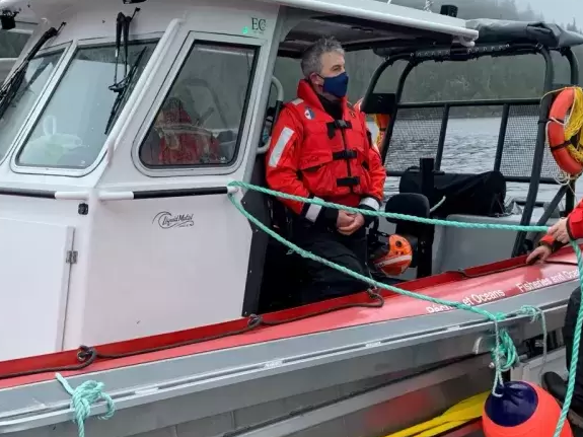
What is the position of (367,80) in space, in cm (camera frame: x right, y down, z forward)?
(49, -89, 508)

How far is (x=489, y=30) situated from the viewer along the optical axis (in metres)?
4.12

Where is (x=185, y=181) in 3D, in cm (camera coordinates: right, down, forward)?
(-37, -13, 276)

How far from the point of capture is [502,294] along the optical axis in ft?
10.5

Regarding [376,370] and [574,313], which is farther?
[574,313]

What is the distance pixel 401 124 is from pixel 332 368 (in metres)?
2.94

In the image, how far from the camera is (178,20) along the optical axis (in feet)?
9.11

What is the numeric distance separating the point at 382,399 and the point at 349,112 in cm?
125

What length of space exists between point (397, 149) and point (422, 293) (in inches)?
82.9

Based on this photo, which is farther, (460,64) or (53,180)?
(460,64)

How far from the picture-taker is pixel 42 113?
9.86 ft

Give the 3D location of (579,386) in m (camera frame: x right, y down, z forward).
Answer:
(1.25, 0.73, 3.31)

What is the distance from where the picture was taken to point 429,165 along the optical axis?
478 centimetres

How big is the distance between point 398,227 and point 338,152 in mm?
1330

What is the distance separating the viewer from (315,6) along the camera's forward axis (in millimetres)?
2943

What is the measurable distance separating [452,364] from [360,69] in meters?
2.29

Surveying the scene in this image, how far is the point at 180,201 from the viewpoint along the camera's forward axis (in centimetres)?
275

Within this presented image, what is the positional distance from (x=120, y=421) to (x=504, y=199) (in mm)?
3261

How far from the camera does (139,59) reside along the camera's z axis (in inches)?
112

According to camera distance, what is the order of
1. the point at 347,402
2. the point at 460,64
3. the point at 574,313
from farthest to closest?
the point at 460,64
the point at 574,313
the point at 347,402

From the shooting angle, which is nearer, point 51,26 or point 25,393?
point 25,393

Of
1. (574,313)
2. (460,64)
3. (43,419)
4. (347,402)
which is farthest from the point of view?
(460,64)

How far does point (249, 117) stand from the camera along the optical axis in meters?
2.98
